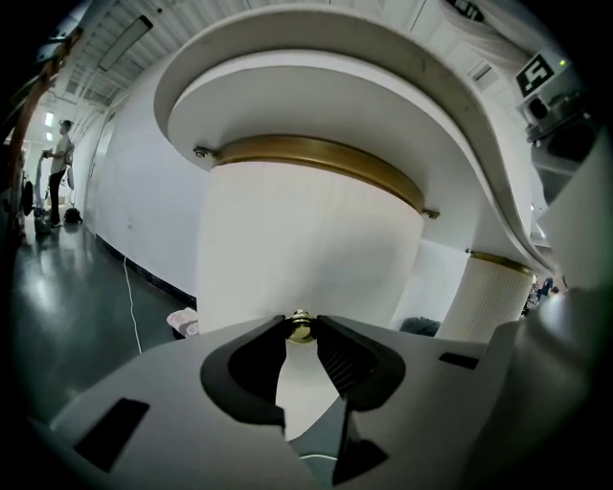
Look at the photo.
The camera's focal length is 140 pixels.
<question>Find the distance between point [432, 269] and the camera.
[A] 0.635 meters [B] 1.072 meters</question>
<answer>A</answer>
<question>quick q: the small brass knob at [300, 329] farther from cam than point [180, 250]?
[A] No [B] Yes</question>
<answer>A</answer>
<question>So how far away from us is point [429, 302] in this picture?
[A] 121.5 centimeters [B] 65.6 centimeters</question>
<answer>B</answer>
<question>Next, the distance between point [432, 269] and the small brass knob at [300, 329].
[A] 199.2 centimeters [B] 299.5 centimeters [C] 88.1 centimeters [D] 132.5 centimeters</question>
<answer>C</answer>
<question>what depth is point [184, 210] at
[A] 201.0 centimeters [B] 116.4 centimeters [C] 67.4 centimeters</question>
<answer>C</answer>
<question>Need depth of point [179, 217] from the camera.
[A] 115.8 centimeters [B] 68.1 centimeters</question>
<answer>B</answer>
